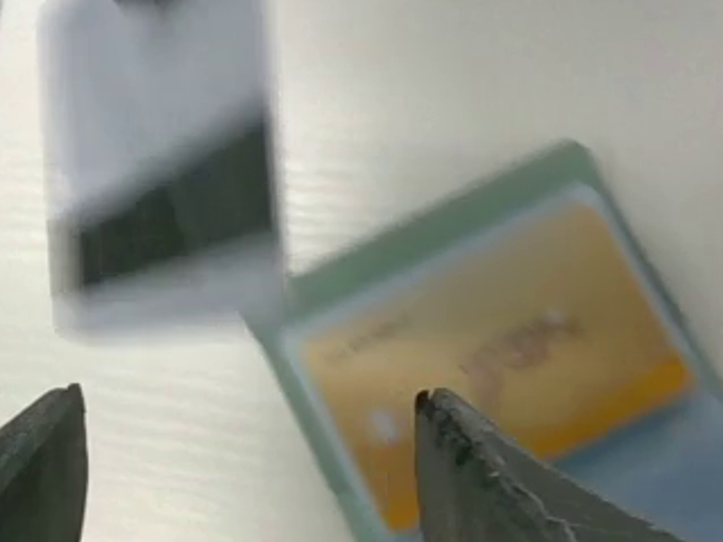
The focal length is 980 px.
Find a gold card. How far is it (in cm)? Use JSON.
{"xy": [520, 325], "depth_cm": 25.3}
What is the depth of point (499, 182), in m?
0.27
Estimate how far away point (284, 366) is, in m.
0.27
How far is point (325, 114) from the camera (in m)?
0.29
